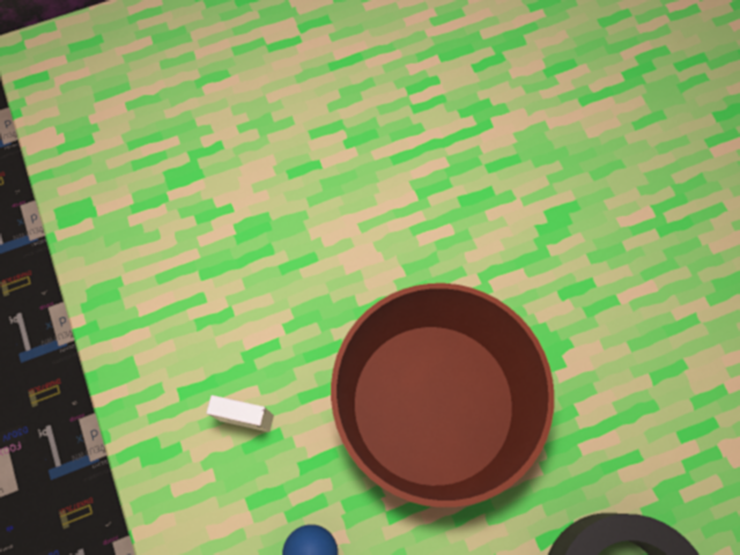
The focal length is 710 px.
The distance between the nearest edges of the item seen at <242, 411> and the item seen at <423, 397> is 5.4 centimetres.
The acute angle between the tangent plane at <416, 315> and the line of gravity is 10 deg.
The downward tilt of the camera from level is 73 deg.
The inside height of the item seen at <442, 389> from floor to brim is 7.9 centimetres.
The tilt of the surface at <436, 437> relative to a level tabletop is 0 deg.
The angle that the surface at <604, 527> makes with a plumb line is 90 deg.
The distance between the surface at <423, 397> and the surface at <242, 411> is 15.1 centimetres.
